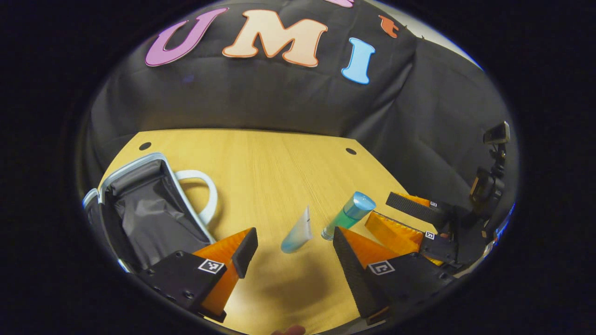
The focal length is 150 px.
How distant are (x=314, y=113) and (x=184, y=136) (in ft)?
1.71

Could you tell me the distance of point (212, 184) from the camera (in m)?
0.24

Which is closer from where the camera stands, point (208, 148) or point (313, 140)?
point (208, 148)

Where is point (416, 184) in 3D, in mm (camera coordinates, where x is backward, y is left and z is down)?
(-613, -637, 85)

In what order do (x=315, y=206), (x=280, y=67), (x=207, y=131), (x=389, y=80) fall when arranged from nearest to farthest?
1. (x=315, y=206)
2. (x=280, y=67)
3. (x=207, y=131)
4. (x=389, y=80)

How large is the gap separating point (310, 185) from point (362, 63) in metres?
0.63

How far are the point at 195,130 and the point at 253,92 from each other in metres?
0.28

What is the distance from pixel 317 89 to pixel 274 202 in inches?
19.20

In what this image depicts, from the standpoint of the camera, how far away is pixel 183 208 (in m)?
0.19

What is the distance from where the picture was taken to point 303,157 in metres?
0.49

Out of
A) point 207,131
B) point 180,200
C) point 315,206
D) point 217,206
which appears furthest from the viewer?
point 207,131

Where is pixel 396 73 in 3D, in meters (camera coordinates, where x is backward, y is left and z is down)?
(-0.498, -0.525, -0.591)

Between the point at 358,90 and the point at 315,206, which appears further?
the point at 358,90

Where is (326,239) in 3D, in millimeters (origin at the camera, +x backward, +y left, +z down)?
(-261, -56, 156)

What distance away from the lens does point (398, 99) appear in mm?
626

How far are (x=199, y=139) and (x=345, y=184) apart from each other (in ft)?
1.67

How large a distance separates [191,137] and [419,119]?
40.45 inches

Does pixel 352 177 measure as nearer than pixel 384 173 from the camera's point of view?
Yes

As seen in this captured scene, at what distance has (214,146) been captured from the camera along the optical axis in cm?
41.3

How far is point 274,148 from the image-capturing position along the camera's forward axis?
492 mm

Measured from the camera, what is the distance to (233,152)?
41.8 cm

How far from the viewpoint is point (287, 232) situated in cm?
25.9

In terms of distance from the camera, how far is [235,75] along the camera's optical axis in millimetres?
360
